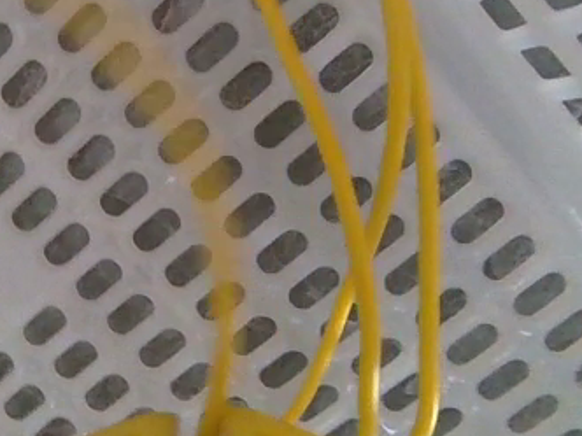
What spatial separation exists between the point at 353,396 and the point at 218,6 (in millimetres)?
81

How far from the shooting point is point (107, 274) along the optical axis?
0.135m

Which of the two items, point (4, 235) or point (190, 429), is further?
point (4, 235)

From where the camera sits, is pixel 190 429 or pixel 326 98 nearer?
pixel 190 429

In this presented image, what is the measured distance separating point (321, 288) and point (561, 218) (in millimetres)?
46

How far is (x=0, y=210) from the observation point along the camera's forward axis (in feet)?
0.429

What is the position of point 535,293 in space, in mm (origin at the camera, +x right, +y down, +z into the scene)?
(46, 14, 138)

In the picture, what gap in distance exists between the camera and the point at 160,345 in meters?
0.139

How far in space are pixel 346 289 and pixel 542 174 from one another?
0.041 metres

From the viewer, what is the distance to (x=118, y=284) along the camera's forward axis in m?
0.135

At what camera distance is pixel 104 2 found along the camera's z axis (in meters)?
0.121

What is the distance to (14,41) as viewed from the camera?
123 millimetres

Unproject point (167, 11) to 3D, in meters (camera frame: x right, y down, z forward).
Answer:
(-0.023, -0.038, 0.122)

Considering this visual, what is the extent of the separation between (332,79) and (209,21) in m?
0.025

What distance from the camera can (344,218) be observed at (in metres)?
0.131

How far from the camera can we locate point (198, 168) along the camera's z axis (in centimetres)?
13.0
